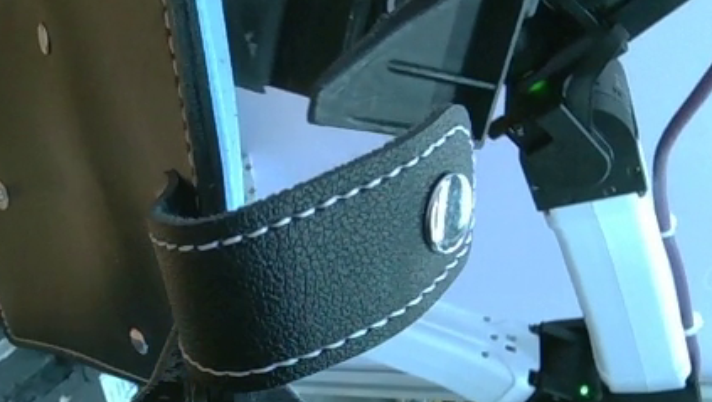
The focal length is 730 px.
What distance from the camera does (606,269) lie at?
18.63 inches

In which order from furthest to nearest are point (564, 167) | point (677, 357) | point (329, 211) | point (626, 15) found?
point (677, 357) > point (564, 167) > point (626, 15) > point (329, 211)

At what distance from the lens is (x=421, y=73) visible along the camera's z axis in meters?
0.275

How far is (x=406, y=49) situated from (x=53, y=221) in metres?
0.148

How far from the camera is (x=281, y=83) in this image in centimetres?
35.4

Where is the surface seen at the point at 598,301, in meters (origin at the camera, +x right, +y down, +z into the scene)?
(0.152, 0.066, 0.494)

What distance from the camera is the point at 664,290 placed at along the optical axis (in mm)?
482

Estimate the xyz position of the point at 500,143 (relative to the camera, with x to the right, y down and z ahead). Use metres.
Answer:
(0.146, -0.058, 0.800)

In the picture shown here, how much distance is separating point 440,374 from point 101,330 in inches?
16.88

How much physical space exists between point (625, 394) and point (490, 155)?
0.329 metres

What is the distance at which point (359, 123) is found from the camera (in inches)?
10.35

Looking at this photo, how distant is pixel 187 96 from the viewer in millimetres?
97

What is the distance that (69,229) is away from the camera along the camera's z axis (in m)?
0.157

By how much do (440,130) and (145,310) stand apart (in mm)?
76

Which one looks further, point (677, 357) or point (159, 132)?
point (677, 357)

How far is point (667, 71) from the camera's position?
0.751 meters

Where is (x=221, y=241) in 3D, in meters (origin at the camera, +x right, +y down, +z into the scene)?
(-0.015, 0.005, 0.081)

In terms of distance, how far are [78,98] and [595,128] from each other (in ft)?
1.025

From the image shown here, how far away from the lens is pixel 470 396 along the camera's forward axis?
56.3 cm

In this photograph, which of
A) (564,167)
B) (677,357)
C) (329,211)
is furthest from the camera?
(677,357)

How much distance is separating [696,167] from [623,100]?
40.6 cm

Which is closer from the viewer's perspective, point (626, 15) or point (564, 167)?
point (626, 15)

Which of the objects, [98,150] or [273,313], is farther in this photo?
[98,150]
